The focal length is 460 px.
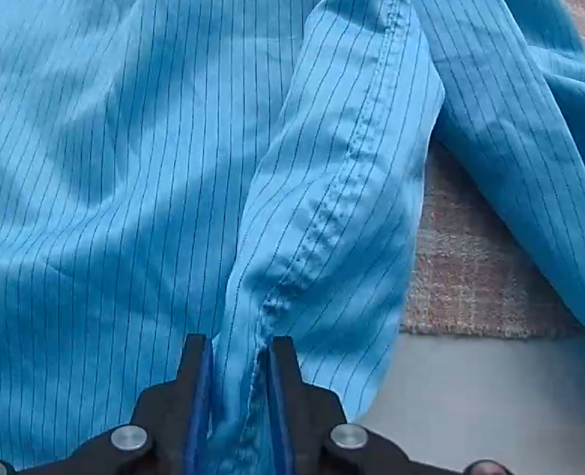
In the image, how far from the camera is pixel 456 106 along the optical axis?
0.17m

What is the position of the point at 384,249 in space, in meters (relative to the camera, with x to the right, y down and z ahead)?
(0.027, 0.004, 0.134)

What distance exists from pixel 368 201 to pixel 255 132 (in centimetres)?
6.0

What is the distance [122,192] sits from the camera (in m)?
0.16

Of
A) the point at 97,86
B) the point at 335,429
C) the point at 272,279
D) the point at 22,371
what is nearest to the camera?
the point at 335,429

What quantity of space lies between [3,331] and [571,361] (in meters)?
0.23

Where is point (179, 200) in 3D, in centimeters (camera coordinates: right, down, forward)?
(-3.9, -1.3, 15.7)

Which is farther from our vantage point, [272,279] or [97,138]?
[97,138]

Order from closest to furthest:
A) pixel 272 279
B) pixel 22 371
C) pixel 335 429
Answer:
pixel 335 429 < pixel 272 279 < pixel 22 371

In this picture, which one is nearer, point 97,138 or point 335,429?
point 335,429

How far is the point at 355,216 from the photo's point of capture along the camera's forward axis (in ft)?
0.41

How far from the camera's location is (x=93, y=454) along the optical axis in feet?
0.23

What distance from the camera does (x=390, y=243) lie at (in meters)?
0.13

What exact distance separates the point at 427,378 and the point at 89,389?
0.12m

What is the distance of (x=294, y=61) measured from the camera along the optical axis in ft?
0.57

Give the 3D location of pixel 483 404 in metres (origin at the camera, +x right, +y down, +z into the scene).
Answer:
(0.078, 0.066, 0.165)

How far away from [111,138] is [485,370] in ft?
0.57

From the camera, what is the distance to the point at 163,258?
0.15 metres

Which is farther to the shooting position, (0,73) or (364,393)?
(0,73)

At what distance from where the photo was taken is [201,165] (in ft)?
0.53

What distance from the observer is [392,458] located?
0.242ft

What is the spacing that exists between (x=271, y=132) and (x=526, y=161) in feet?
0.32

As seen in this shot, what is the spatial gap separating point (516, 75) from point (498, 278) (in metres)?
0.08
